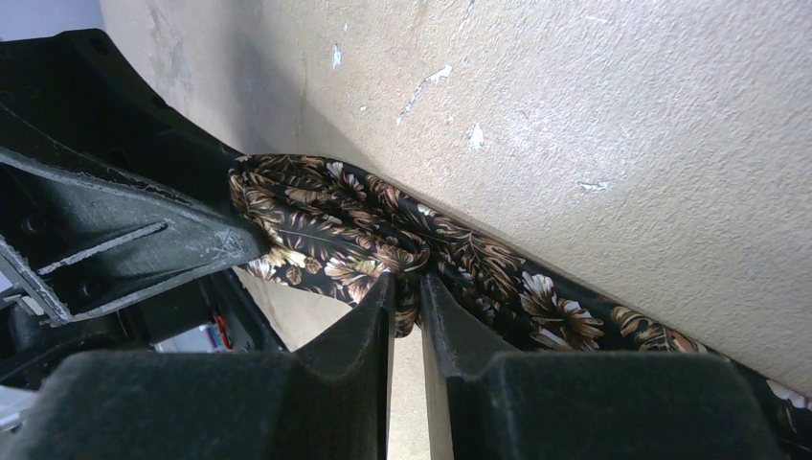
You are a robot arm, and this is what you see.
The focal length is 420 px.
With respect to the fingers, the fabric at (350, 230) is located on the left.
